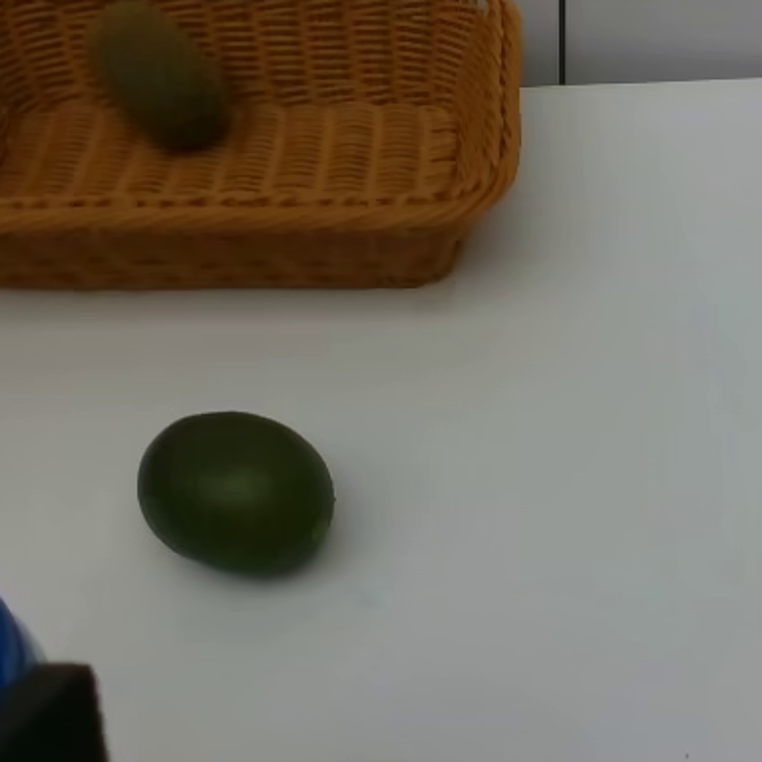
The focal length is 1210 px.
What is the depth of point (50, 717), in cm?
10.6
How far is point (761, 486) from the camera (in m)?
0.486
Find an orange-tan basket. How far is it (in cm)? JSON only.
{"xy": [371, 146], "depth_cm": 65.2}
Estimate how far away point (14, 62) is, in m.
0.651
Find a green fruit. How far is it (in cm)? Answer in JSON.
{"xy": [233, 488], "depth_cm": 42.7}
